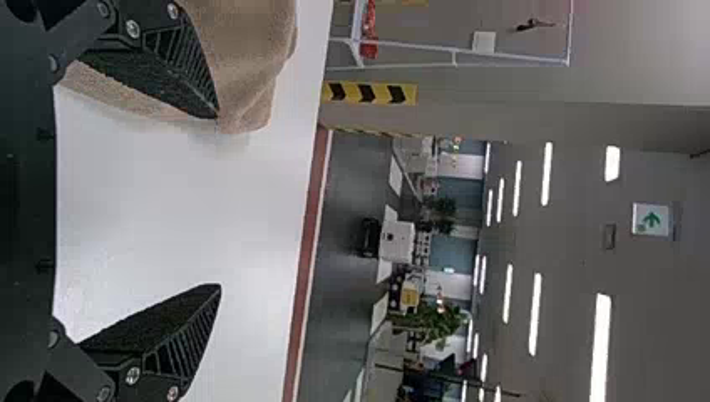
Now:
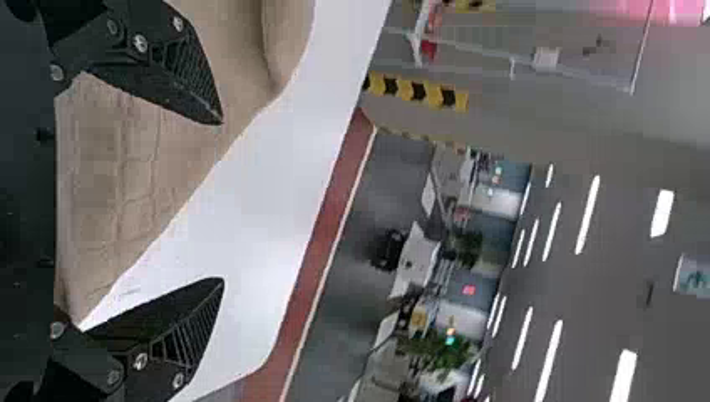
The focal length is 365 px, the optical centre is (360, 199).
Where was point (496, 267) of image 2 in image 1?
[472, 227]
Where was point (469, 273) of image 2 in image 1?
[448, 238]
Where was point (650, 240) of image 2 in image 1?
[607, 184]
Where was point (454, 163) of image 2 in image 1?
[414, 140]
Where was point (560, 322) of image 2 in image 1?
[538, 275]
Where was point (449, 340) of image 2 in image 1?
[440, 309]
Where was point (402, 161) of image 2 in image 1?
[364, 152]
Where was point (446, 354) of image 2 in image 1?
[440, 321]
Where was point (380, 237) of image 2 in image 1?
[357, 225]
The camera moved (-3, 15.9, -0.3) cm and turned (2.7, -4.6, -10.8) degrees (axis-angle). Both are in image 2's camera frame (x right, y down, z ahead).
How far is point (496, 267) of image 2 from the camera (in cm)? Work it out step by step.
Match in image 1: (472, 227)
Lens distortion: small
Corrected for the turn = (472, 227) rotated by (-2.7, 4.6, 10.8) degrees = (496, 269)
Shift in y = 269 - 267 = 2 px, too small to triangulate
Estimated depth ≈ 1358.1 cm
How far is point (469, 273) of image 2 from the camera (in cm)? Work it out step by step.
Match in image 1: (448, 238)
Lens distortion: small
Corrected for the turn = (448, 238) rotated by (-2.7, 4.6, 10.8) degrees = (469, 276)
Shift in y = 276 - 273 = 3 px, too small to triangulate
Estimated depth ≈ 1379.4 cm
